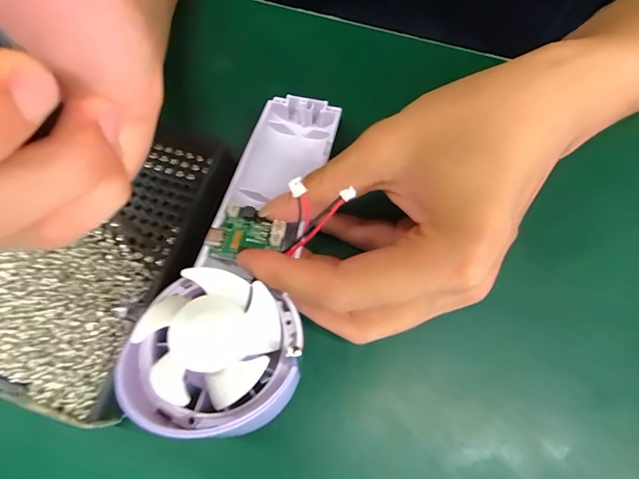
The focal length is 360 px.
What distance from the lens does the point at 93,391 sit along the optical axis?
145 mm

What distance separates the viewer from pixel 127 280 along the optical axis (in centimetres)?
16.7

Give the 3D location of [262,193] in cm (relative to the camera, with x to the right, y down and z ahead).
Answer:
(-2.9, -2.4, 18.8)

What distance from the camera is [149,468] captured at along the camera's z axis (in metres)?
0.487

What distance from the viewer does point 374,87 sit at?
0.262m

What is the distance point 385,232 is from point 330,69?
0.483ft

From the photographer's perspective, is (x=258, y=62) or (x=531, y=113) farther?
(x=258, y=62)

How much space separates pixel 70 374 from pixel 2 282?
5.5 cm

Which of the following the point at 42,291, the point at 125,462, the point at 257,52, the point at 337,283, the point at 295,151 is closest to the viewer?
the point at 337,283

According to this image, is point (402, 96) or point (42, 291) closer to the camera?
point (42, 291)

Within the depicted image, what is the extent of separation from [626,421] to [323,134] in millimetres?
275

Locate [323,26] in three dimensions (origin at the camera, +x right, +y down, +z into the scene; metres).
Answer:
(0.003, -0.149, 0.254)

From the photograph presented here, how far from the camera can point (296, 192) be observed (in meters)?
0.145

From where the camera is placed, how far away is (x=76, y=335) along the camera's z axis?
0.152 m

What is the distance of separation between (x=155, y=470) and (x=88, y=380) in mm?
443

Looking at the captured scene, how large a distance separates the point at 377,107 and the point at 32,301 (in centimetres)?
23.2

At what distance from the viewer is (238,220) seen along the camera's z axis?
0.171m

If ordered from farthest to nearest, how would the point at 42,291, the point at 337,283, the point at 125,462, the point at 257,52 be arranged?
the point at 125,462 → the point at 257,52 → the point at 42,291 → the point at 337,283

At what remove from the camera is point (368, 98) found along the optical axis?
10.38 inches

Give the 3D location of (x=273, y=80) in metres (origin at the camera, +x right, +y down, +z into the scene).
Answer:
(-0.033, -0.114, 0.261)

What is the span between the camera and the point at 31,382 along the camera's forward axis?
143mm

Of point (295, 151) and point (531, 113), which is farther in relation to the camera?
point (295, 151)

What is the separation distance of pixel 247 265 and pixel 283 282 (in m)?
0.019
